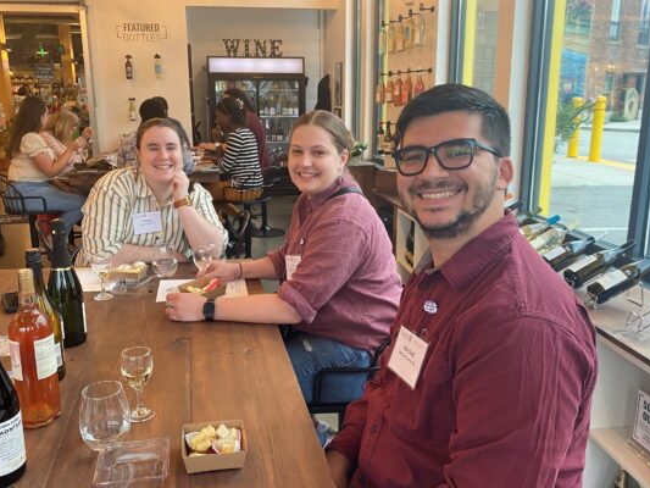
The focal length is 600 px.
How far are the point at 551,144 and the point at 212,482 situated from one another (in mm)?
2956

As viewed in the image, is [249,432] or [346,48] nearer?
[249,432]

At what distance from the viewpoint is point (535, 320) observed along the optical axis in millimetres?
963

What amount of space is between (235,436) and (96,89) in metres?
7.57

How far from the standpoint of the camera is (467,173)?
117cm

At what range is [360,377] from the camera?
2.11 metres

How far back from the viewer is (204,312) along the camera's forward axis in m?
1.87

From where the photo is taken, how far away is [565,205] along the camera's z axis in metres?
3.37

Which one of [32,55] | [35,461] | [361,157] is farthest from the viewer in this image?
[32,55]

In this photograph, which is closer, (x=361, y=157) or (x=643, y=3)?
(x=643, y=3)

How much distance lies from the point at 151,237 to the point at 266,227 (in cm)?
400

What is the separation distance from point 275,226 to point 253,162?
1.21 meters

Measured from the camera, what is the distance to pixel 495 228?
1148mm

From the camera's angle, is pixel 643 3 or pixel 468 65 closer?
pixel 643 3

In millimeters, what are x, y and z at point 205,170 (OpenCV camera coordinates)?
(-1108, -684, 5519)

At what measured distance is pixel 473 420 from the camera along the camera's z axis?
98 cm

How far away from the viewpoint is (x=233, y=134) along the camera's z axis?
19.6 feet

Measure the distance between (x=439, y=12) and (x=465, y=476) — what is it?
4.14m

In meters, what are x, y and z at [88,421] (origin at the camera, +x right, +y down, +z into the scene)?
(-0.45, 0.34, 1.13)

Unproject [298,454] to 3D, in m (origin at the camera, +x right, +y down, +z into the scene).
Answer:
(-0.05, 0.42, 1.18)

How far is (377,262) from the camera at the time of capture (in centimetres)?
209

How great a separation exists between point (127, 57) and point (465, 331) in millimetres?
7742

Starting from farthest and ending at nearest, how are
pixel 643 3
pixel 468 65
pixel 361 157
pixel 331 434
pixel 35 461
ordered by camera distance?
pixel 361 157, pixel 468 65, pixel 643 3, pixel 331 434, pixel 35 461
